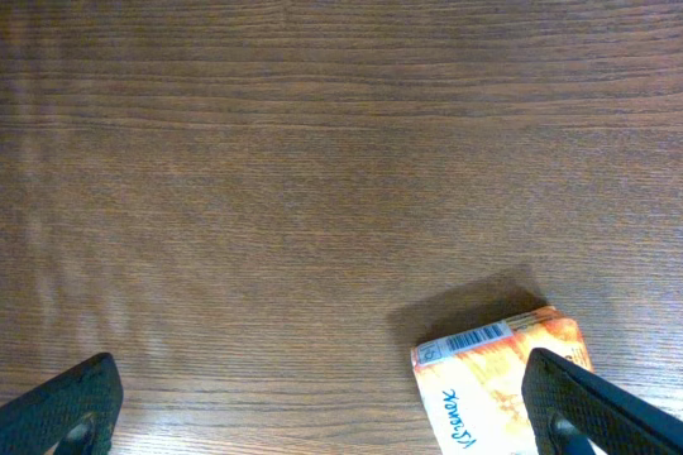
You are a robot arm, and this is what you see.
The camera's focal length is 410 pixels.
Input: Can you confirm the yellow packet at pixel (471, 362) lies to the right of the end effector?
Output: Yes.
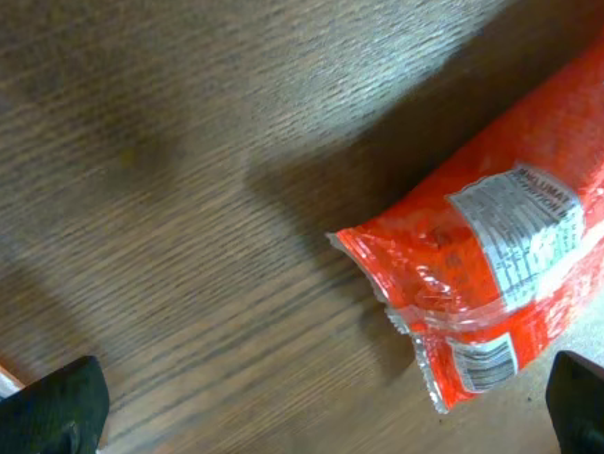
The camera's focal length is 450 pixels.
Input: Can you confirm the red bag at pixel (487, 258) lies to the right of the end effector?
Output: Yes.
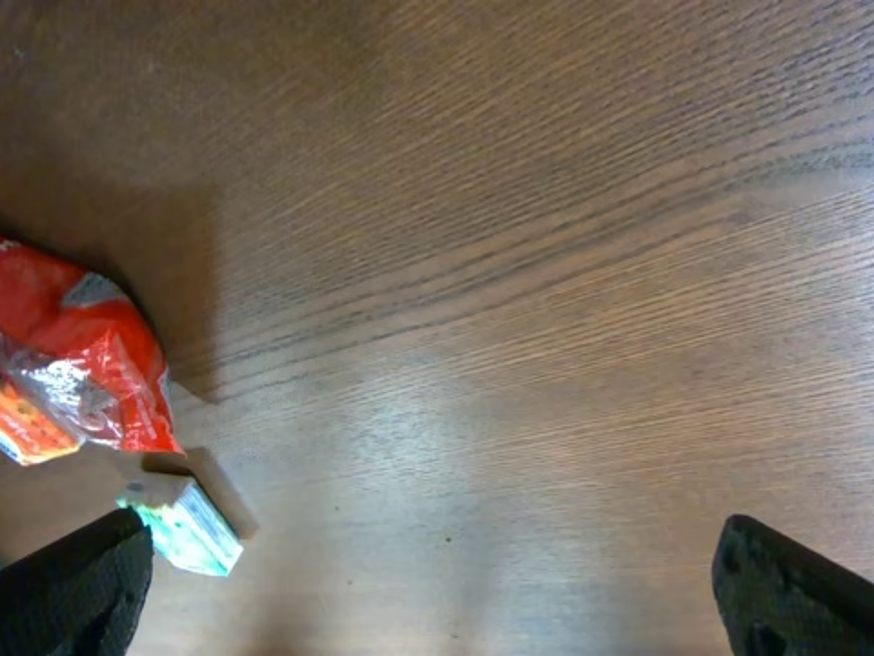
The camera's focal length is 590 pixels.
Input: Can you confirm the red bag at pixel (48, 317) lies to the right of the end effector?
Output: No.
